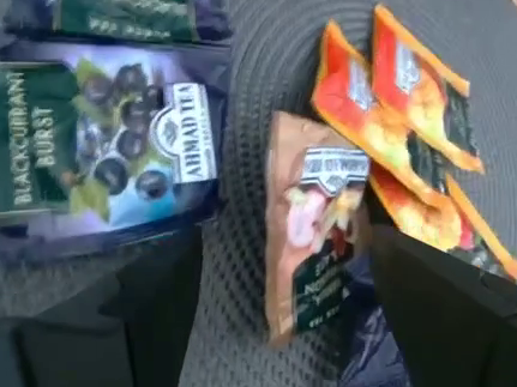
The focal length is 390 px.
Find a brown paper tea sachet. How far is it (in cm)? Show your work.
Location: (317, 167)
Endpoints: (306, 329), (320, 125)
Size in pixels = sqrt((320 - 306)**2 + (329 - 125)**2) = 204 px
True size ~ 6.9 cm
Distance from the camera = focal length * true size / size in pixels = 390 * 6.9 / 204 = 13.2 cm
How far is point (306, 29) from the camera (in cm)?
16.7
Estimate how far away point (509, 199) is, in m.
0.230
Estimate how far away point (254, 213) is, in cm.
13.9
